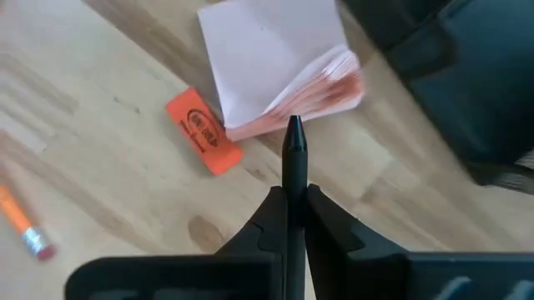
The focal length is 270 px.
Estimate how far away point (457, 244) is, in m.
0.167
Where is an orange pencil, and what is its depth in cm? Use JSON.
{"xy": [42, 249], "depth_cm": 15.6}
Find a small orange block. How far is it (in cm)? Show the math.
Pixel: (219, 152)
Edges: (177, 97), (231, 167)
Apparent span = sqrt((231 - 177)**2 + (167 - 97)**2) = 88 px
True span ~ 4.9 cm
Depth = focal length * true span / apparent span = 270 * 4.9 / 88 = 15.0 cm
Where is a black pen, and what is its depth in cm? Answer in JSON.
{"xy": [295, 146], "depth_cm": 9.9}
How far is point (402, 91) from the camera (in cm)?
15.8
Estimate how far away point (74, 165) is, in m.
0.154
